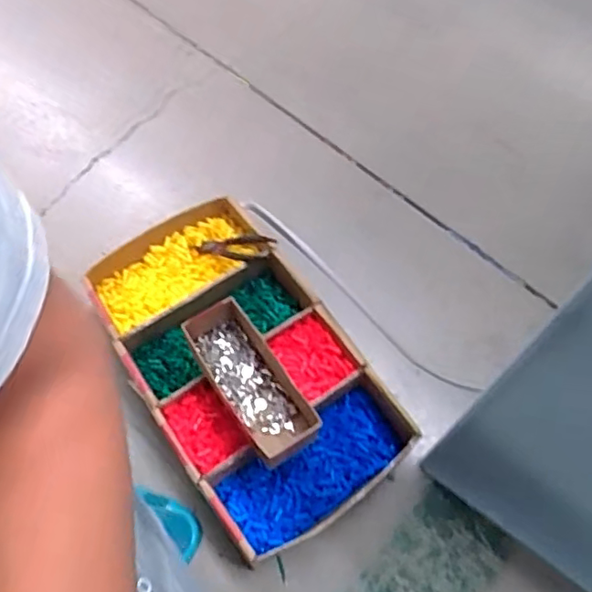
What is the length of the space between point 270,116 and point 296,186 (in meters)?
0.161

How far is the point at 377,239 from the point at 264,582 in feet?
2.127

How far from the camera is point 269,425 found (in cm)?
82.9

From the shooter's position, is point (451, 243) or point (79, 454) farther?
point (451, 243)

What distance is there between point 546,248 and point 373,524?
3.588ft

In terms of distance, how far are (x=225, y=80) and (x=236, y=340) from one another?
0.674 metres

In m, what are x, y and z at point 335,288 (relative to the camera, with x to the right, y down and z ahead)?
(0.071, -0.014, 1.049)

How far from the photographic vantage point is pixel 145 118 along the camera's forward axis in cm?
123.9

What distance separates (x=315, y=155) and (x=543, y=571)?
32.46 inches

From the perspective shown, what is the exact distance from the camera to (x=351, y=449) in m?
0.889

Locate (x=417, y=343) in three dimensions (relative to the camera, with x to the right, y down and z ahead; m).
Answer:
(0.235, 0.093, 1.148)

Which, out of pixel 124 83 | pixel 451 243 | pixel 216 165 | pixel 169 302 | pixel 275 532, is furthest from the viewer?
pixel 124 83

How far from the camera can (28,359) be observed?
277 mm

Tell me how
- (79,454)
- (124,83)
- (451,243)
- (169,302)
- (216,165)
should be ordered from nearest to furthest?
(79,454), (169,302), (451,243), (216,165), (124,83)

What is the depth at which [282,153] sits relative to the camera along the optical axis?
1215mm

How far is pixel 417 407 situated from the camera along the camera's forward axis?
978 mm

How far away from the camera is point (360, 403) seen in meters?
0.912

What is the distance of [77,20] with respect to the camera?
142.5 cm

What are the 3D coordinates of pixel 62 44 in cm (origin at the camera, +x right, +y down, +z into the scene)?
(-56.6, -61.0, 143.1)

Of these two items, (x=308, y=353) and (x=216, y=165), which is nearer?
(x=308, y=353)

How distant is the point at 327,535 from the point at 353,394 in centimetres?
21.2

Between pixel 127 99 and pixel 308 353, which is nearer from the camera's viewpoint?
pixel 308 353

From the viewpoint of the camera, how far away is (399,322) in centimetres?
116.7
